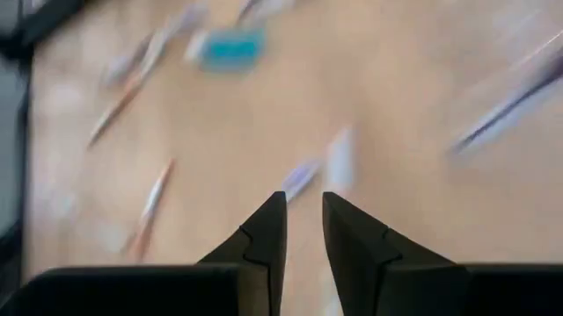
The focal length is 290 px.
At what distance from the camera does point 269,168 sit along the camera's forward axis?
0.924 ft

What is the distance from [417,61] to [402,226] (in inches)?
5.56

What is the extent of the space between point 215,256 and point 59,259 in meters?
0.441

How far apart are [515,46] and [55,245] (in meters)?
0.559

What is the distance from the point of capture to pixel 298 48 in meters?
0.298

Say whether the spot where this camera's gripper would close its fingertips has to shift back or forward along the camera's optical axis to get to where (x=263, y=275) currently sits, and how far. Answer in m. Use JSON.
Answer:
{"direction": "back", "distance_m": 0.059}

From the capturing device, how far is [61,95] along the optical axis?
465mm

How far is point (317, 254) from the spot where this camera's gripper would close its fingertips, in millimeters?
153

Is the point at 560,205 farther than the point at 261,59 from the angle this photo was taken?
No

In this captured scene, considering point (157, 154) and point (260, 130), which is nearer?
point (260, 130)

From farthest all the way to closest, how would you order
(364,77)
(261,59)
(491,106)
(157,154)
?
1. (157,154)
2. (261,59)
3. (364,77)
4. (491,106)

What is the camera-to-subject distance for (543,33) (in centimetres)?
21.3

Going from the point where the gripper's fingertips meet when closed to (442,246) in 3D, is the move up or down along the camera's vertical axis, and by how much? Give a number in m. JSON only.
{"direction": "down", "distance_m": 0.049}

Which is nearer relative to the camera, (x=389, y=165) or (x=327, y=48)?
(x=389, y=165)

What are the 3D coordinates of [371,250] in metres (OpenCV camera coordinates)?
(0.021, 0.022, 0.064)

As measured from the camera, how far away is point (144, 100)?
0.378 m

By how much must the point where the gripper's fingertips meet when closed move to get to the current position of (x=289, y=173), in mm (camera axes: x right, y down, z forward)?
(-1, -2, 162)

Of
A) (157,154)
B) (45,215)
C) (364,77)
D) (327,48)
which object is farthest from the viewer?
(45,215)

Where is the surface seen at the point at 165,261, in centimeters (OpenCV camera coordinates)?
(-12.4, 11.5, 30.8)

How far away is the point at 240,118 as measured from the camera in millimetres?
309

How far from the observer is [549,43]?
210mm

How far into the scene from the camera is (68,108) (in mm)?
448

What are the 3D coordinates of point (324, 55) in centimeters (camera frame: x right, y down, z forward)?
(4.4, -10.0, 28.4)

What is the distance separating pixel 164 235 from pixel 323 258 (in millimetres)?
180

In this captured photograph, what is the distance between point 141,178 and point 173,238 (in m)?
0.091

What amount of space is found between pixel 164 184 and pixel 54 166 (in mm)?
232

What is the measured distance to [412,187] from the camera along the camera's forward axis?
22.7cm
